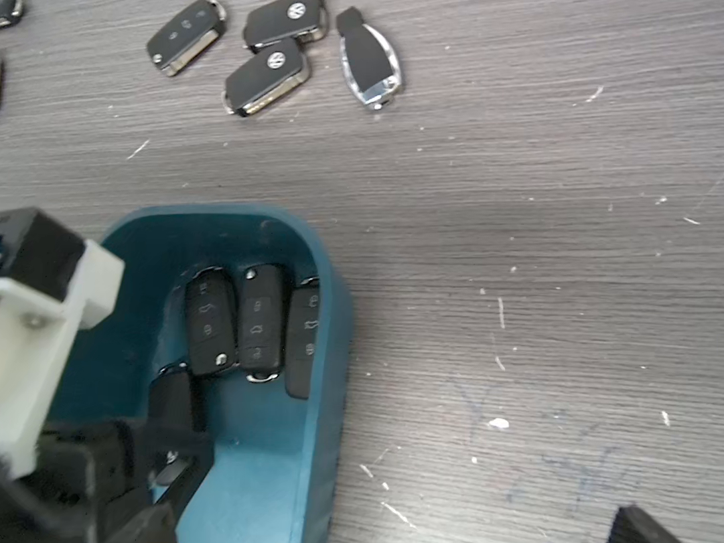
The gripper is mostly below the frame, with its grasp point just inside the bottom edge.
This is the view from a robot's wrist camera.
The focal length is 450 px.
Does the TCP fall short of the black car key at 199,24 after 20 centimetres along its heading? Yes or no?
yes
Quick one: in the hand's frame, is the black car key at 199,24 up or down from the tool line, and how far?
9.2 centimetres up
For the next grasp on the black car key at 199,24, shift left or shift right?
left
